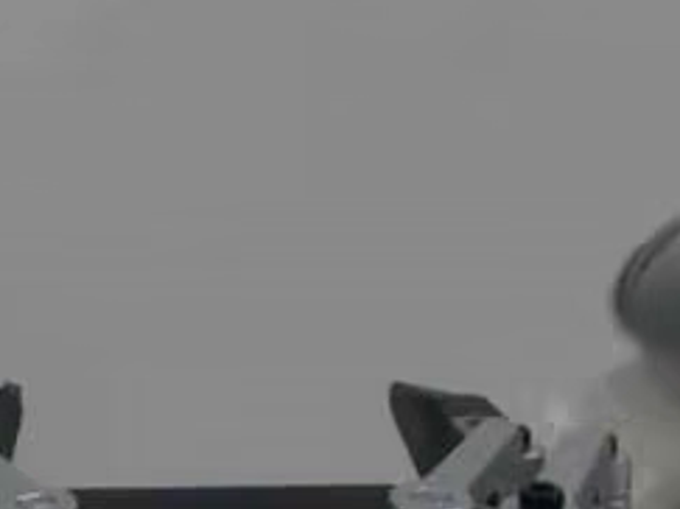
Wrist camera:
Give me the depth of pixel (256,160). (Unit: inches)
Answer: It's 24.0 inches away.
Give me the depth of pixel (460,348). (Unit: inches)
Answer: It's 25.3 inches away.
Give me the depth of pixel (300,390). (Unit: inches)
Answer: It's 25.1 inches away.
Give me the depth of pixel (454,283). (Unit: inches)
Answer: It's 25.1 inches away.
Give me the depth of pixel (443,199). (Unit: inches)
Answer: It's 24.7 inches away.
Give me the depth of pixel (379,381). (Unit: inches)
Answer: It's 25.3 inches away.
